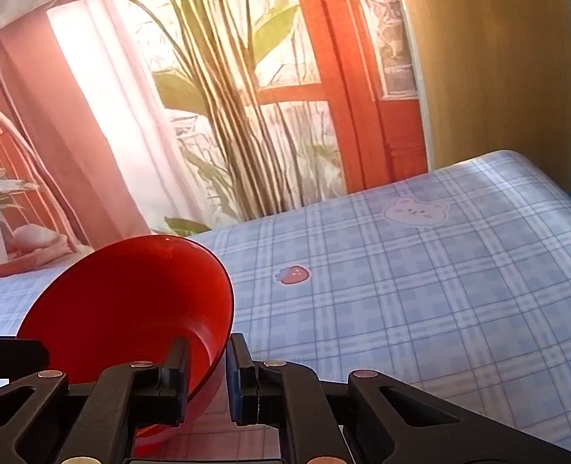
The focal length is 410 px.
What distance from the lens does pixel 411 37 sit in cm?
41.5

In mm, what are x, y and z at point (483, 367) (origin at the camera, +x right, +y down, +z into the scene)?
(134, 85, 243)

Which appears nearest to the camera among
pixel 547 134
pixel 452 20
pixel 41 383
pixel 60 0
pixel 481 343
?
pixel 41 383

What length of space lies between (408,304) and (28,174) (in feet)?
1.768

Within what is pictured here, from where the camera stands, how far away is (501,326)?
265 millimetres

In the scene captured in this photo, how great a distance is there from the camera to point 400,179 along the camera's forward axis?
1.635ft

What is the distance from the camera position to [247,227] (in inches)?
18.69

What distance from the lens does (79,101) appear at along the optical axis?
47.1 centimetres

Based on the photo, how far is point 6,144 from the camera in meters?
0.502

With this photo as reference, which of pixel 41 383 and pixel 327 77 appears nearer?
pixel 41 383

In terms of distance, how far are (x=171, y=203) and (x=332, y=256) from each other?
27.5cm

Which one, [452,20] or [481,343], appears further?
[452,20]

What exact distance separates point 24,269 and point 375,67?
2.118ft

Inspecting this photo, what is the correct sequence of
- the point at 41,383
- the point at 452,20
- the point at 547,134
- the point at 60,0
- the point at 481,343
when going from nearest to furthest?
the point at 41,383 → the point at 481,343 → the point at 60,0 → the point at 452,20 → the point at 547,134

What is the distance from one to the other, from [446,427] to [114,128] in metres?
0.525

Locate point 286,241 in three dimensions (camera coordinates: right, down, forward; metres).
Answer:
(0.001, 0.010, 0.423)

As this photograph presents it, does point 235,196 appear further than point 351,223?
Yes

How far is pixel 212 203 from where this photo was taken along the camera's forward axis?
0.561m

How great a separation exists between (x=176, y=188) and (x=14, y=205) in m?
0.279

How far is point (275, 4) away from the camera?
404 millimetres

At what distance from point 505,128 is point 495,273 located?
34.4cm

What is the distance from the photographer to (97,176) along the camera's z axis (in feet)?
1.768

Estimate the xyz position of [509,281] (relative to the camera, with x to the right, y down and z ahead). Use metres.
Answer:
(0.179, 0.036, 0.295)
